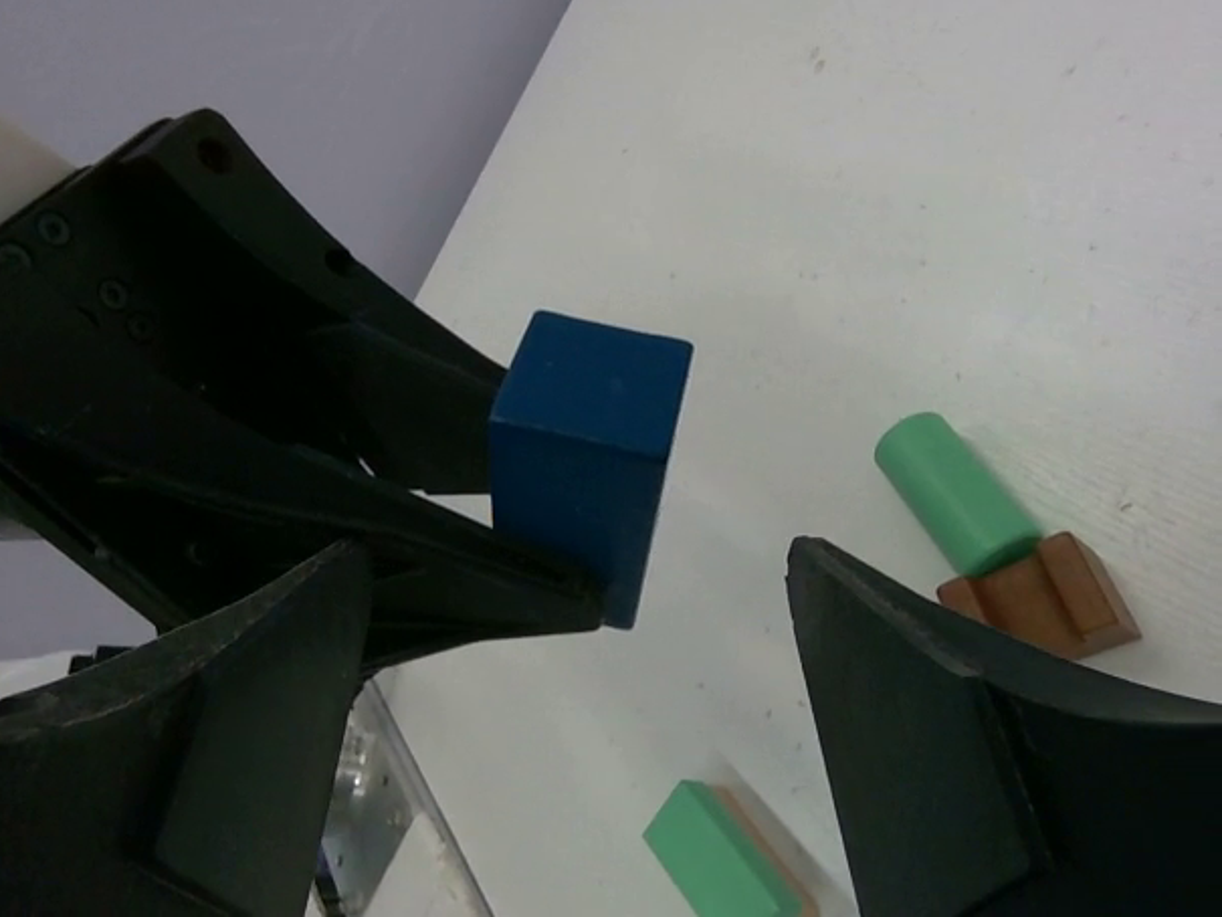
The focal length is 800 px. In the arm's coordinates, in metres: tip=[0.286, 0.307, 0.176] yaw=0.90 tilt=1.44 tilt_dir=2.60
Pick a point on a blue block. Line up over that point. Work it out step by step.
Blue block: at (586, 455)
Spot straight below the gripper: (591, 543)
Gap right in the image ≈ 0.012 m
Gap up in the image ≈ 0.009 m
Image right, in the arm's axes = (cos(yaw), sin(yaw)) = (cos(0.90), sin(0.90)) = (0.622, 0.783)
Image up, in the arm's axes = (-sin(yaw), cos(yaw)) = (-0.783, 0.622)
Move = gap right * image right + gap up * image up = 0.012 * (0.622, 0.783) + 0.009 * (-0.783, 0.622) = (0.000, 0.015) m
Target = tip + move = (0.286, 0.307) + (0.000, 0.015) = (0.286, 0.322) m
Distance to move = sqrt(0.000^2 + 0.015^2) = 0.015 m
Already lined up (within 0.02 m)? 0.015 < 0.02, so yes
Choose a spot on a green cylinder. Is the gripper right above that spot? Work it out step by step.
Green cylinder: at (958, 489)
Spot straight below the gripper: (591, 543)
Gap right in the image ≈ 0.018 m
Gap up in the image ≈ 0.063 m
Image right, in the arm's axes = (cos(yaw), sin(yaw)) = (cos(0.90), sin(0.90)) = (0.622, 0.783)
Image up, in the arm's axes = (-sin(yaw), cos(yaw)) = (-0.783, 0.622)
Move = gap right * image right + gap up * image up = 0.018 * (0.622, 0.783) + 0.063 * (-0.783, 0.622) = (-0.038, 0.053) m
Target = tip + move = (0.286, 0.307) + (-0.038, 0.053) = (0.248, 0.360) m
Distance to move = sqrt((-0.038)^2 + 0.053^2) = 0.065 m
Lined up (within 0.02 m)? 0.065 >= 0.02, so no
